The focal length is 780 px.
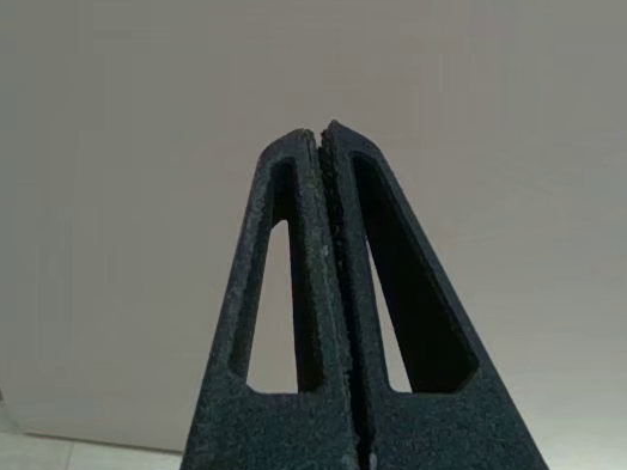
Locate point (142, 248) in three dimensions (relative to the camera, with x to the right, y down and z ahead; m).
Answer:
(-0.164, 0.013, 0.753)

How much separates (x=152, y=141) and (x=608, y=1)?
372 millimetres

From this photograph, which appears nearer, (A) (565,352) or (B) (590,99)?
(B) (590,99)

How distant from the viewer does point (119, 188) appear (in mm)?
707

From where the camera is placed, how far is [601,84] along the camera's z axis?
58.8cm

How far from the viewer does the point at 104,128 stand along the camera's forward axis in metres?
0.67

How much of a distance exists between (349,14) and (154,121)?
0.19m

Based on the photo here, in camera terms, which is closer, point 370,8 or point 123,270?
point 370,8

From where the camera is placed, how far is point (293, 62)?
60.3 cm

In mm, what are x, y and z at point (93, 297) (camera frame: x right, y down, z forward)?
(-228, 65, 808)

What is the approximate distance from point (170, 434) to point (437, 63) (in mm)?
570

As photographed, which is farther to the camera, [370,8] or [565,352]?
[565,352]

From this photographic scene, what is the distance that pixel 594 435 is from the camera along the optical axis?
853 millimetres

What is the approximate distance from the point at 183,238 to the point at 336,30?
0.26 meters

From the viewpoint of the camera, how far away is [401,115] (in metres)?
0.62

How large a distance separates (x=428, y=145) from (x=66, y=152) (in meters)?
0.32

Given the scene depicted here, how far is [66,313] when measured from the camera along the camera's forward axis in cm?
83.1

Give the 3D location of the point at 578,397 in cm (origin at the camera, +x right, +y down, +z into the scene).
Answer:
(26.5, 16.2, 81.6)

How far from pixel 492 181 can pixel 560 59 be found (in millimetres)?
118

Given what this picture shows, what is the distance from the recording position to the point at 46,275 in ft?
2.61

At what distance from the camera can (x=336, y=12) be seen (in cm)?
57.3
